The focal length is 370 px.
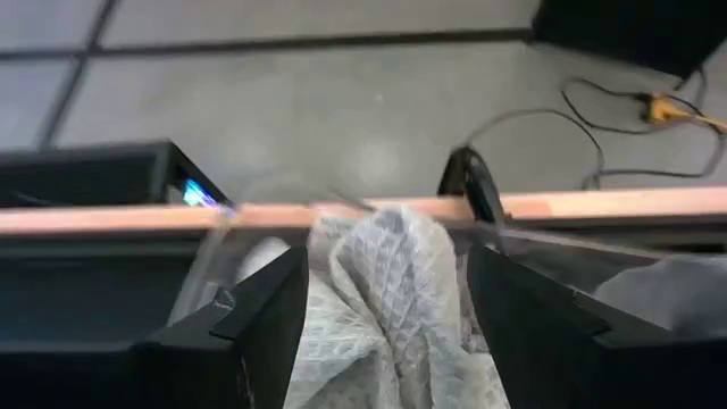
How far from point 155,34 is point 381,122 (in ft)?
3.452

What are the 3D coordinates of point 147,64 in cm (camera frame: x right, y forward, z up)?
(-86.8, 146.5, 56.9)

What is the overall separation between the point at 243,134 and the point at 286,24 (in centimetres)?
53.0

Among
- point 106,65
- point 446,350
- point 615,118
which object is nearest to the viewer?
point 446,350

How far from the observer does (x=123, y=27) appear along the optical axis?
1.550 m

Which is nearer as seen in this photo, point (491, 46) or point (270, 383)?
point (270, 383)

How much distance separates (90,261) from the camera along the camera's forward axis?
0.839ft

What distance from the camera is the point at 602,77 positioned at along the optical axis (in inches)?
50.05

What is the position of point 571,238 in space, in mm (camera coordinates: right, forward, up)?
(133, 233, -20)

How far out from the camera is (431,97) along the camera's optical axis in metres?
1.289

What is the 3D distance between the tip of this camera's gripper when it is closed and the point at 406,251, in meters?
0.042

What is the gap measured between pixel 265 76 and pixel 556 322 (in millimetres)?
1469

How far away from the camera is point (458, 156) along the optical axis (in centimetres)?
24.9

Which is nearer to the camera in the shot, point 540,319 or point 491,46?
point 540,319

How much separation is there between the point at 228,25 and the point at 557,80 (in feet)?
4.225

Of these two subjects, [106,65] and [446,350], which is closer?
[446,350]

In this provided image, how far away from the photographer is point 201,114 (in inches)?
52.86

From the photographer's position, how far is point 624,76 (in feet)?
4.152

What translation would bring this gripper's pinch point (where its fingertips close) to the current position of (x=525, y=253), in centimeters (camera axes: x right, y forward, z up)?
(9.0, 11.9, -1.1)

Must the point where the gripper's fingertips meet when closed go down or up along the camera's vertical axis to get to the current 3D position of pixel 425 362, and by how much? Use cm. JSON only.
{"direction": "down", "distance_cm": 4.3}

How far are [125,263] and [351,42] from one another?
1.344 m

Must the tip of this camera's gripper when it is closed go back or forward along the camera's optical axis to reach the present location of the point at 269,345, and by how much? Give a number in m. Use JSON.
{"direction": "back", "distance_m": 0.039}

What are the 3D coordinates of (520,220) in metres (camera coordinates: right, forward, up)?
(0.103, 0.239, -0.010)

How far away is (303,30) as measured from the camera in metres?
1.459

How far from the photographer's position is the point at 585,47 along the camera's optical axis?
1.306m

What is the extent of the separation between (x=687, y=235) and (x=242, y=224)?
0.284m

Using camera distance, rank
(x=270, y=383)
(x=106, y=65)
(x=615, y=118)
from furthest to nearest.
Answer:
1. (x=106, y=65)
2. (x=615, y=118)
3. (x=270, y=383)
